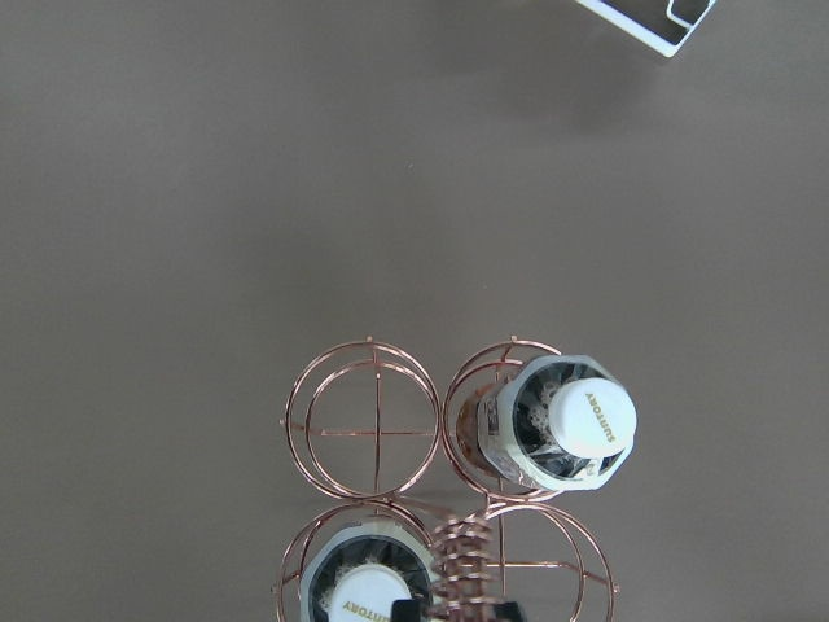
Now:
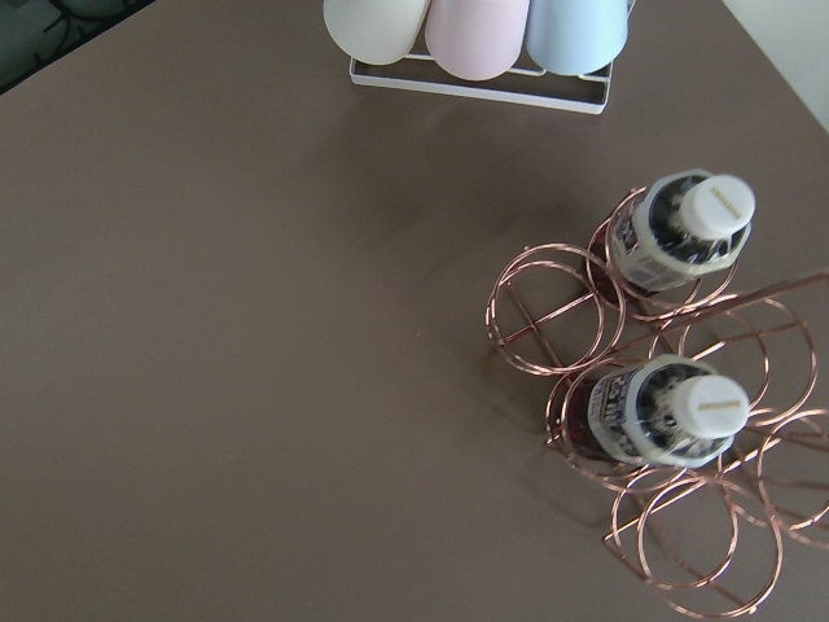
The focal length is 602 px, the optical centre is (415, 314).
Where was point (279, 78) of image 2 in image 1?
out of view
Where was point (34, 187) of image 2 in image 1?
out of view
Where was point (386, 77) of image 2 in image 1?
out of view
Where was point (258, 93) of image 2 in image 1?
out of view
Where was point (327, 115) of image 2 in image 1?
out of view
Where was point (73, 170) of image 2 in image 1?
out of view
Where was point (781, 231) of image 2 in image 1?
out of view
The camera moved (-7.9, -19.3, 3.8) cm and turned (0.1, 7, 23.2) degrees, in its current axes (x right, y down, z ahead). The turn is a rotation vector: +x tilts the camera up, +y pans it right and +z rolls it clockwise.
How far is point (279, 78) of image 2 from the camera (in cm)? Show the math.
Match in image 1: out of view, so can't triangulate
Estimated depth ≈ 56.8 cm
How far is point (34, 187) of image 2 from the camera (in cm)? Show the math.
Match in image 1: out of view, so can't triangulate
Estimated depth ≈ 56.3 cm
